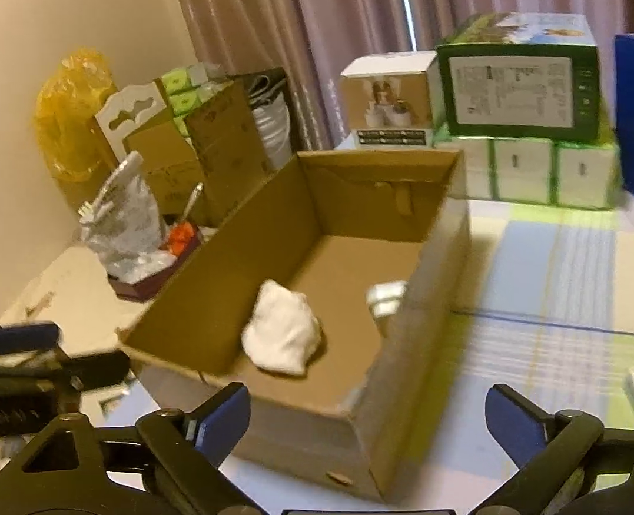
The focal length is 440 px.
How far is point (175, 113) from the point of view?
4.948 feet

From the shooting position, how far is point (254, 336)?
452 mm

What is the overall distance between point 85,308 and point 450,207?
3.842ft

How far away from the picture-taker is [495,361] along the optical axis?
1.239ft

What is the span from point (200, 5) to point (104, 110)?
2.522ft

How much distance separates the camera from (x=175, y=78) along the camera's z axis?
1.434 metres

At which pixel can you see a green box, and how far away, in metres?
[523, 77], 0.458 metres

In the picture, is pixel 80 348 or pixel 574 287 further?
pixel 80 348

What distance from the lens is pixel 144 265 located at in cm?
114.1

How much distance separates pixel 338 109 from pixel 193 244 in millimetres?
916

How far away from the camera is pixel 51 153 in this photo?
1405 mm

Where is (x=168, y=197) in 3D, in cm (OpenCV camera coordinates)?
(-47.3, -19.1, 133.0)

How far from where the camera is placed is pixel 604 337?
1.161 feet

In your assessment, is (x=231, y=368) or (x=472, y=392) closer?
(x=472, y=392)

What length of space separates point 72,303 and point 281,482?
1185 millimetres

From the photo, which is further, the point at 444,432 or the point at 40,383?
the point at 444,432

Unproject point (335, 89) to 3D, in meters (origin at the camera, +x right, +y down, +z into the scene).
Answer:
(0.062, -0.688, 1.708)

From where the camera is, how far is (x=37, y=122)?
4.404 feet

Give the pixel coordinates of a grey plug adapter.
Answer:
(387, 298)

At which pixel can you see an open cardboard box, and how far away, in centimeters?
(428, 278), 34.3 centimeters
